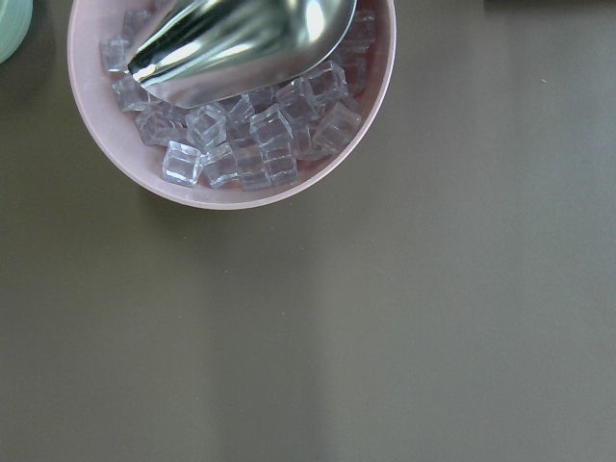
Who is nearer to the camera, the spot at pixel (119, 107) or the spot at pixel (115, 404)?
Looks like the spot at pixel (119, 107).
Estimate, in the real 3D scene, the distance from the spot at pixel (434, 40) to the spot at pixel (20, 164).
Estimated: 35.3 cm.
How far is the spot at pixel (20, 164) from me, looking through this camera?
37.7 cm or so.
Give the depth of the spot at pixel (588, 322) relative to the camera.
Maybe 33.1 cm.
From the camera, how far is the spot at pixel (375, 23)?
The depth is 27.1 cm.
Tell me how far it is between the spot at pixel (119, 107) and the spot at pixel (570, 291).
Looks like 34.7 cm.
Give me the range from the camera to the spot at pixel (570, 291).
I'd say 33.1 cm.
